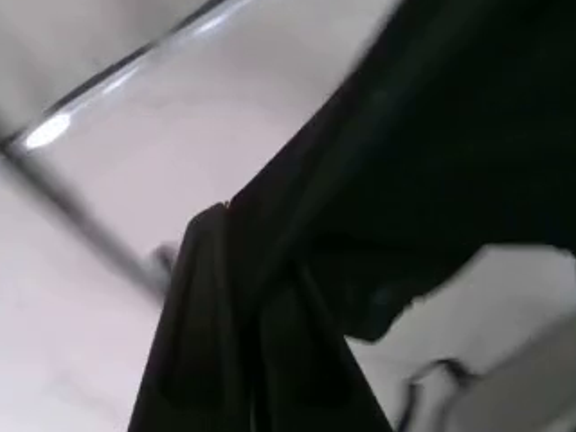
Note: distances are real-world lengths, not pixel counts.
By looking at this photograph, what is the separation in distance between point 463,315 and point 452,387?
0.278 metres

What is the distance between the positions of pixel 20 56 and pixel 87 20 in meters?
0.194

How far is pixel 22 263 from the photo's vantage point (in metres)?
1.329

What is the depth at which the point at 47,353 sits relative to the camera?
3.931 ft

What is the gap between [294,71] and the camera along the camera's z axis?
145.0 cm

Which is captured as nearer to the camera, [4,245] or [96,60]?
[4,245]

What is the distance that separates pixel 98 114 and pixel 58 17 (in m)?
0.262

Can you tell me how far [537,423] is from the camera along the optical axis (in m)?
0.757

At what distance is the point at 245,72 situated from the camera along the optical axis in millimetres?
1482

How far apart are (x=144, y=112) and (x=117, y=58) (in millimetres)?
199

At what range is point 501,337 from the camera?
1051 mm

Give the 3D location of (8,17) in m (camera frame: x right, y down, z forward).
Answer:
(-0.673, -0.486, 1.339)

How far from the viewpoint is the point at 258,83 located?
57.36 inches

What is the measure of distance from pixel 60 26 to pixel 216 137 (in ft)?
1.642

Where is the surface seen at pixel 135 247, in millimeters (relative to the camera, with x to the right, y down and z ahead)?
(-345, 72, 1301)

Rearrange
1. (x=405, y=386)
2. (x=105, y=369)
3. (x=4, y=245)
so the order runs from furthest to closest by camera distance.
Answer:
1. (x=4, y=245)
2. (x=105, y=369)
3. (x=405, y=386)

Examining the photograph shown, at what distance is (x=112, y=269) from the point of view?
1.278m

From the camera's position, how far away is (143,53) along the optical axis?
5.140 ft

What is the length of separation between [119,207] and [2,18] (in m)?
0.540

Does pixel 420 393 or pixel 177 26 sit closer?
pixel 420 393

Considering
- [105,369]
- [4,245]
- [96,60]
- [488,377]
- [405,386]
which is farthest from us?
[96,60]

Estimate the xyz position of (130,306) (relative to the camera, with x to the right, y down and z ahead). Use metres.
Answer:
(-0.337, 0.196, 1.220)

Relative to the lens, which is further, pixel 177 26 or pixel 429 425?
pixel 177 26
